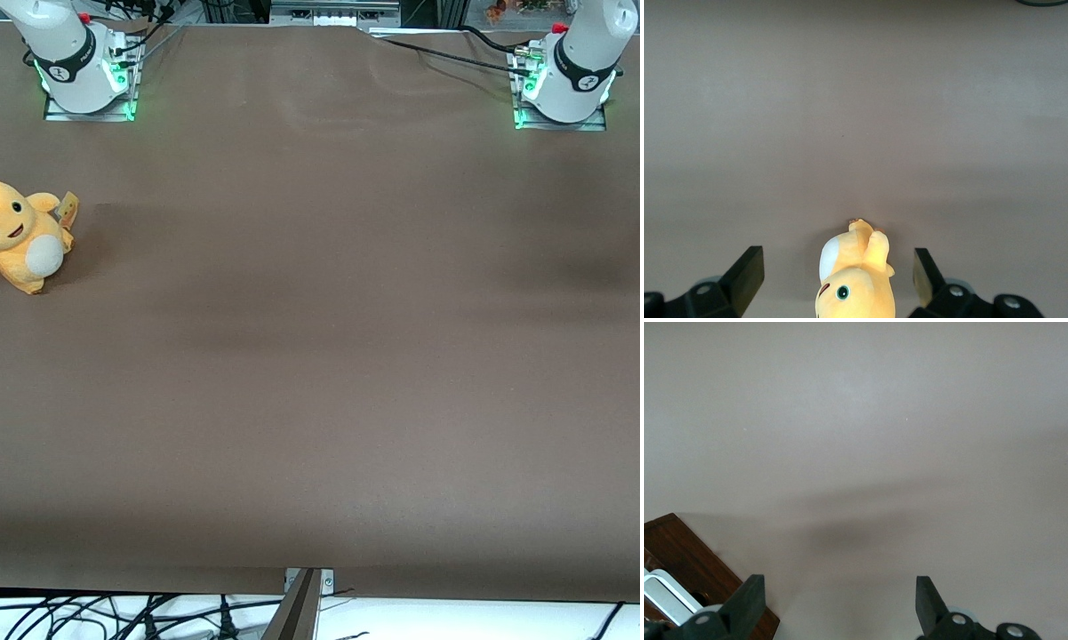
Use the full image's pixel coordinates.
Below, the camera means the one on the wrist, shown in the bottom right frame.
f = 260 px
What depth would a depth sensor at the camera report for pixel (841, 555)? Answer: ~0.594 m.
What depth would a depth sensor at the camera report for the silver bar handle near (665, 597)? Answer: ~0.423 m.
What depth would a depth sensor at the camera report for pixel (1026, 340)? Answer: ~0.488 m.
